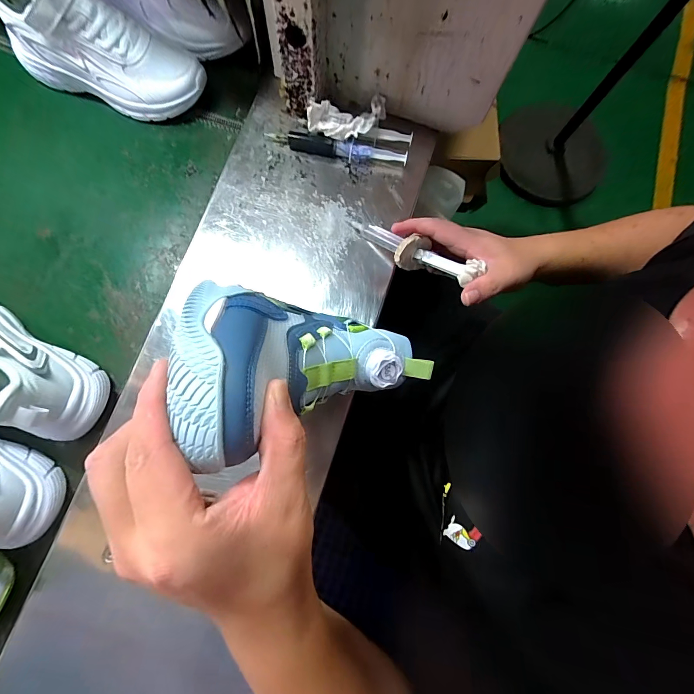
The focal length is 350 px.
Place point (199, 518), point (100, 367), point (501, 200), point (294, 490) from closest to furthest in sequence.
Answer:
point (199, 518)
point (294, 490)
point (100, 367)
point (501, 200)

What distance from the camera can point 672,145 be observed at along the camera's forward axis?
54.68 inches

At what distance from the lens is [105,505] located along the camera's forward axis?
0.463 feet

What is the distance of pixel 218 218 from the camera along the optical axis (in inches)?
16.47

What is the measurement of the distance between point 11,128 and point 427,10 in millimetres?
528

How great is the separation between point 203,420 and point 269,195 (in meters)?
0.359

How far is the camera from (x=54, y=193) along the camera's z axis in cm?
43.8

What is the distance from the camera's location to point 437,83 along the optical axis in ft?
1.274

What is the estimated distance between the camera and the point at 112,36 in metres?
0.406

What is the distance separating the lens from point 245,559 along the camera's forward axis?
147 mm

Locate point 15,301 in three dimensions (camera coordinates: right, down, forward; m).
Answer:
(-0.393, -0.054, 0.411)

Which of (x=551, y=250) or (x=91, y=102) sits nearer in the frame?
(x=551, y=250)

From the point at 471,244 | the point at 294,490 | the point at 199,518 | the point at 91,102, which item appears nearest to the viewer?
the point at 199,518

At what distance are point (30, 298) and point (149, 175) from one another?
0.209 meters

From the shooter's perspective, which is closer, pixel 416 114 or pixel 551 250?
pixel 551 250

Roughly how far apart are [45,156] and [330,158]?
0.364 m

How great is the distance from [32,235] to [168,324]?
222mm

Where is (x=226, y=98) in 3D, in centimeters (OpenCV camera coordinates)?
(-18.4, -38.0, 53.1)

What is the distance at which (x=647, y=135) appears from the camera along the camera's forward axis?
1354 mm

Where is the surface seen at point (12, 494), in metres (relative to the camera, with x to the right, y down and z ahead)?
(-0.316, 0.140, 0.327)

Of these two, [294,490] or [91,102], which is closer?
[294,490]

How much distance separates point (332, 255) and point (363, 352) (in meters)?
0.192

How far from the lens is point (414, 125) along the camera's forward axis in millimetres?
455
